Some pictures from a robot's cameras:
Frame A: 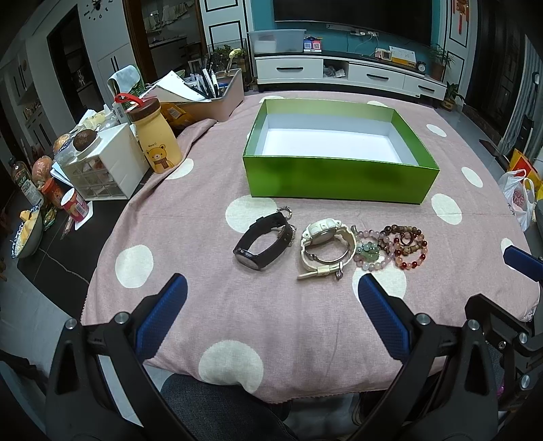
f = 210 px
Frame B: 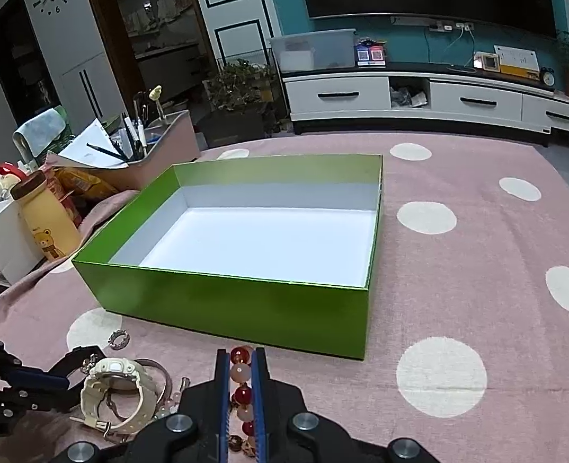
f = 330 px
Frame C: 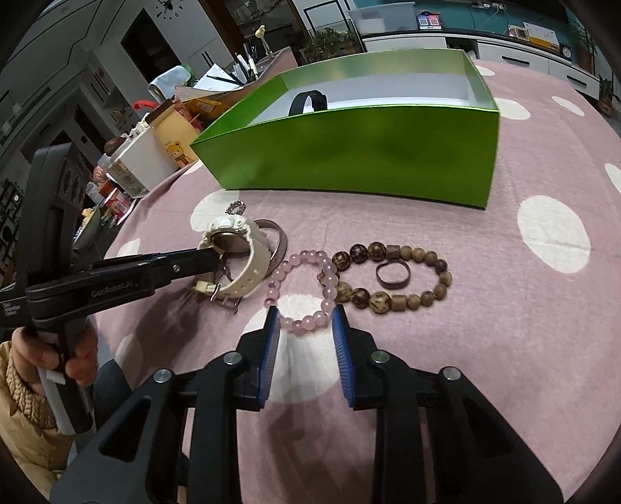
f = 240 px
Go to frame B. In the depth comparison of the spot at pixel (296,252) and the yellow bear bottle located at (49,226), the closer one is the spot at pixel (296,252).
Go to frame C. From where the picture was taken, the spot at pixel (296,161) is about 18.2 cm away.
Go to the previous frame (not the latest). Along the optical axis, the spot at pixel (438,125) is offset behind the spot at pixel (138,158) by 118.0 cm.
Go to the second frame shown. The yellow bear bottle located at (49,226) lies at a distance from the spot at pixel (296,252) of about 36.9 cm.
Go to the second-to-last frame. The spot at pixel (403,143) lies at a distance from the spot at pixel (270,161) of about 29.6 cm.
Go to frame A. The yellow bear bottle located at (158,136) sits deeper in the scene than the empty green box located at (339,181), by 5.4 cm.
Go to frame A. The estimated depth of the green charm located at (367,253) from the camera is 22.4 cm.
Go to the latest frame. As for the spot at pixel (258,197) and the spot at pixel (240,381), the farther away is the spot at pixel (258,197).
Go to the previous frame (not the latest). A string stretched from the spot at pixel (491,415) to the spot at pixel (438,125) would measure 189.7 cm.
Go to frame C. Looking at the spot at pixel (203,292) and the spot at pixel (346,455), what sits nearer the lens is the spot at pixel (346,455).
